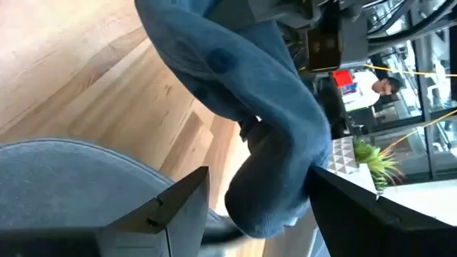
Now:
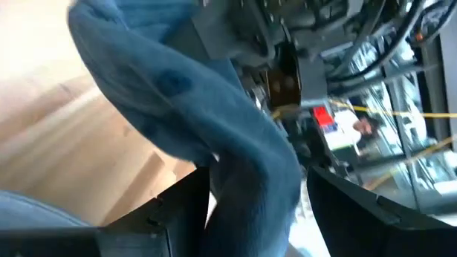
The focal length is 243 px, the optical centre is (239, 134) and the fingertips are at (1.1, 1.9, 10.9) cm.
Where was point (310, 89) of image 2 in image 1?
[351, 51]
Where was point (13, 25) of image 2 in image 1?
out of view
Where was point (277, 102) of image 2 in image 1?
[316, 63]
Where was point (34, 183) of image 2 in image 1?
[100, 138]
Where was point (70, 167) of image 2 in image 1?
[125, 126]
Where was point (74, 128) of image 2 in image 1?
[125, 88]
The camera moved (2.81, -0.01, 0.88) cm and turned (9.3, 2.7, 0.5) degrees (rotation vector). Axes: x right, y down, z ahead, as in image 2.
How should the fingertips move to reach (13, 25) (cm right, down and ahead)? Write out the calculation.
Match in image 1: out of view, so can't triangulate
Depth by eye ≈ 18.8 cm
Right of the camera ≈ -17.7 cm
Down from the camera ≈ -8.6 cm
Offset = (right, down, depth) - fingertips = (-17.7, -8.6, 18.8) - (1.1, 1.9, 10.9) = (-18.8, -10.5, 7.9) cm
Between the fingers? no
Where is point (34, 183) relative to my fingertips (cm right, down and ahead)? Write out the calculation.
Match in image 1: (100, 138)
Lens distortion: small
Corrected for the turn = (100, 138) rotated by (-9.3, -2.7, -0.5) degrees = (82, 180)
Shift in x = 82 - 34 = 48 px
Pixels from centre = 82 - 239 = -157 px
Depth = (focal length · move right - pixels from centre · move ahead) / shift = (243 · 2.81 - (-157) · 0.88) / 48 = (682.83 - (-138.16)) / 48 = 820.99 / 48 = 17.1 cm
Right of the camera ≈ -14.7 cm
Down from the camera ≈ 3.5 cm
Offset = (right, down, depth) - fingertips = (-14.7, 3.5, 17.1) - (1.1, 1.9, 10.9) = (-15.8, 1.6, 6.2) cm
Between the fingers? no
